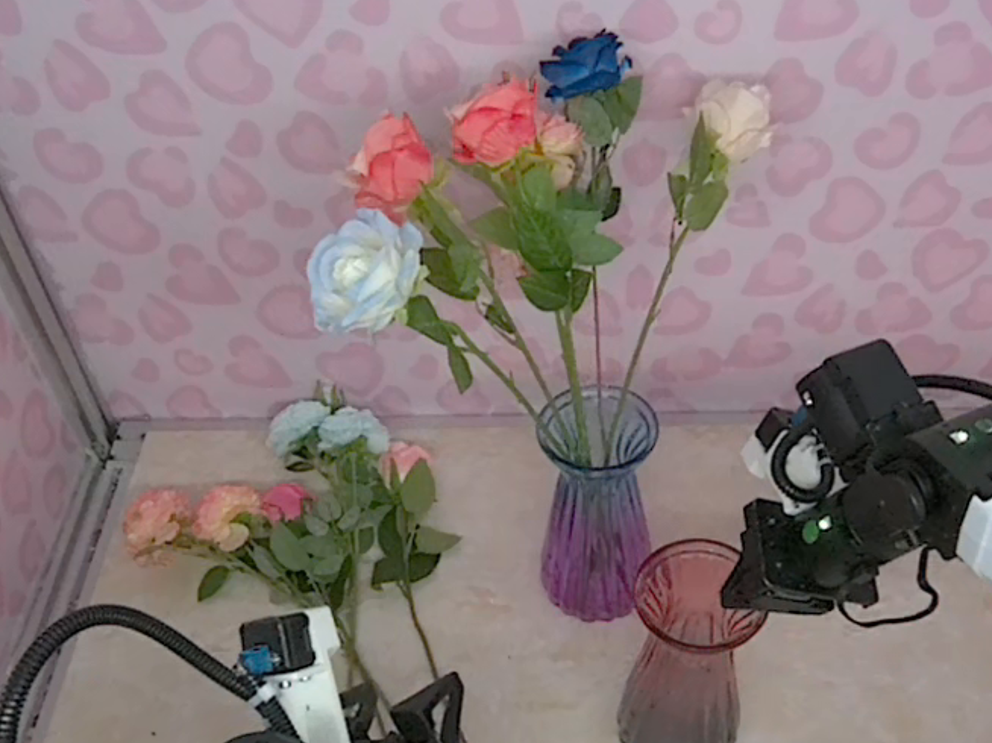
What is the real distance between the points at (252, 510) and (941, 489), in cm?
71.3
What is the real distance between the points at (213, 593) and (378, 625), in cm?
16.5
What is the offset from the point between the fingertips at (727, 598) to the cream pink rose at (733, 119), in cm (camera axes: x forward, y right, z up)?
1.7, 0.7, 36.5
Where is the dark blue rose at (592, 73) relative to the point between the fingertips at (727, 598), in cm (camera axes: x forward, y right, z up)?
1.9, -10.1, 40.1
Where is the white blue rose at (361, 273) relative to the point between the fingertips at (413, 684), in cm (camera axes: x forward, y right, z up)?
-3.9, -2.6, 26.1
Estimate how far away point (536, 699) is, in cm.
101.9
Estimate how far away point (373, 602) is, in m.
1.090
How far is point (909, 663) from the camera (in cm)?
103.9
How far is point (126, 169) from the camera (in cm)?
103.4
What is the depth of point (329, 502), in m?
1.143
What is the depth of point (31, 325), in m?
1.120
